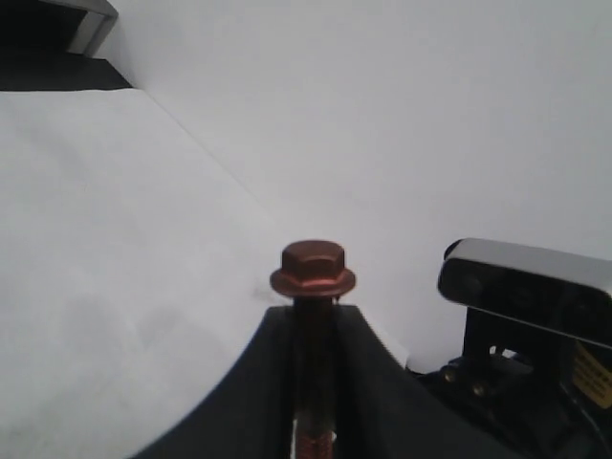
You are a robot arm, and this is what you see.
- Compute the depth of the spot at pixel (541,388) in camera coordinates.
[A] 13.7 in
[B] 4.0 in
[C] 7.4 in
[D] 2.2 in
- C
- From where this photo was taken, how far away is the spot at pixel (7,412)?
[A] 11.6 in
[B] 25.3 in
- A
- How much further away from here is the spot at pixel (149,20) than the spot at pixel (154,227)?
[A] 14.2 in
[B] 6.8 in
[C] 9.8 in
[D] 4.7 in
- D
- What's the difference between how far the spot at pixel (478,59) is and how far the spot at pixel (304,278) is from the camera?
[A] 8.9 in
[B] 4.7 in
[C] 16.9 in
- C
